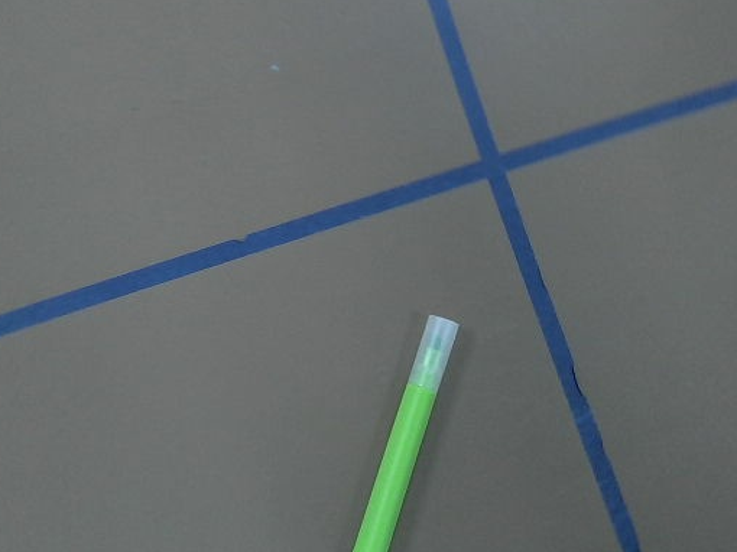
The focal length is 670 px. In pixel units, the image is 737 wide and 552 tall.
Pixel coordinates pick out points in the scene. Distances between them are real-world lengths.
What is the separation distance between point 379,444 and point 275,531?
0.065 m

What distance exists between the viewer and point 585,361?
0.343 m

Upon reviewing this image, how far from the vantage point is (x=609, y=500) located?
33.7 centimetres

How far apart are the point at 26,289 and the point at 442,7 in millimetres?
254

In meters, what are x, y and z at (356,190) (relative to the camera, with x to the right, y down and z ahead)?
(-0.006, -0.044, 0.342)

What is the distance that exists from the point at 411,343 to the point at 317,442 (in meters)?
0.068

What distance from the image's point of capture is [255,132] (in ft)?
1.117

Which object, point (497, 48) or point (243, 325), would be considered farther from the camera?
point (497, 48)

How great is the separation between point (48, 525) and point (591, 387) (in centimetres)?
27.3

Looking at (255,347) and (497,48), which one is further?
(497,48)

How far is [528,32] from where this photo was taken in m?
0.358

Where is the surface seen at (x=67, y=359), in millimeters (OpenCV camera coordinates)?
(-145, 40, 323)

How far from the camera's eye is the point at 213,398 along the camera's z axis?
1.072 ft

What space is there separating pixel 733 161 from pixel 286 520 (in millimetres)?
299

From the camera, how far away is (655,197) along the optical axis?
1.164 ft

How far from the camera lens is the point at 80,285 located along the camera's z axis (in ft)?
1.072

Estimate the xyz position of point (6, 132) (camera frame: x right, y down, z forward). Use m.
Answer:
(-0.178, -0.071, 0.331)

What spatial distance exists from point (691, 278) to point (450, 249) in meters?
0.129

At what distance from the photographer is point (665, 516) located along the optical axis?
0.338 m

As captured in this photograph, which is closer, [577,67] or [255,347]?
[255,347]

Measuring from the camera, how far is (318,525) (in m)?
0.325
